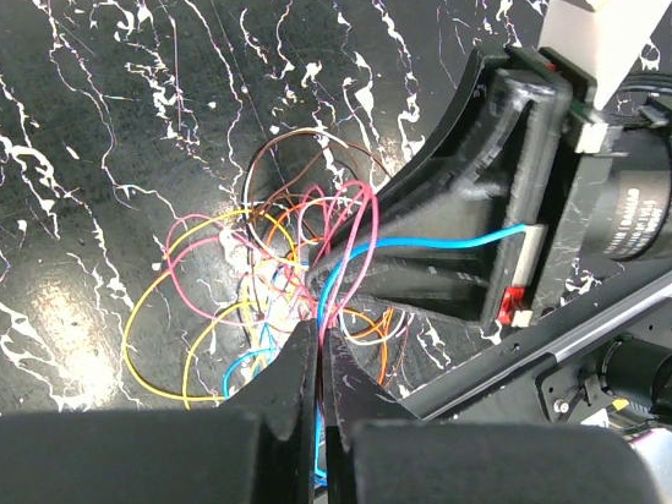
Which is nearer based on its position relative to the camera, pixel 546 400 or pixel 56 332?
pixel 56 332

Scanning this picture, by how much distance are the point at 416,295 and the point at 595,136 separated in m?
0.097

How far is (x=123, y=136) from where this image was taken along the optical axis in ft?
1.100

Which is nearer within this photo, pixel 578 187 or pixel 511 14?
pixel 578 187

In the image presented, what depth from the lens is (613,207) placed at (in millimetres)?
173

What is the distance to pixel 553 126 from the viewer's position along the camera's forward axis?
0.154 m

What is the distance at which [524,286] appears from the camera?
0.628 ft

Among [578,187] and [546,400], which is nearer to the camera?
[578,187]

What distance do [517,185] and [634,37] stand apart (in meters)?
0.055

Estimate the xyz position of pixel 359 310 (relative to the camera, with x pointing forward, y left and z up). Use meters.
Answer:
(0.405, -0.020, -0.050)

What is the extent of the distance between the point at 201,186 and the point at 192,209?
1.8 centimetres

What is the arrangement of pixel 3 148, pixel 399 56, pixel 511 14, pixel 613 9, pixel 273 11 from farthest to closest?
pixel 511 14 → pixel 399 56 → pixel 273 11 → pixel 3 148 → pixel 613 9

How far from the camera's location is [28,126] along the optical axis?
0.316m

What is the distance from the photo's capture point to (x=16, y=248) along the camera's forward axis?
0.319m

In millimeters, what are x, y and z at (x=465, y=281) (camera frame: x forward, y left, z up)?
(199, -54, -13)

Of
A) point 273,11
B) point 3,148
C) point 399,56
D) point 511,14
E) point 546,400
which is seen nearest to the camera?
point 3,148

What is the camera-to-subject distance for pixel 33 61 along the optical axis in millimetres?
314

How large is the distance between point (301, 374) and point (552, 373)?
1.472 ft

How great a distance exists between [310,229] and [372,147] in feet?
0.281

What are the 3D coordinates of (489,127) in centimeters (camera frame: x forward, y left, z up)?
(16.1, -5.1, 4.1)

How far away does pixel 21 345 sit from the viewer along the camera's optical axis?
0.324m

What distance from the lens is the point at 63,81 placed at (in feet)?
1.052

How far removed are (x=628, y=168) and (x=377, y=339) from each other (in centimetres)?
27.0
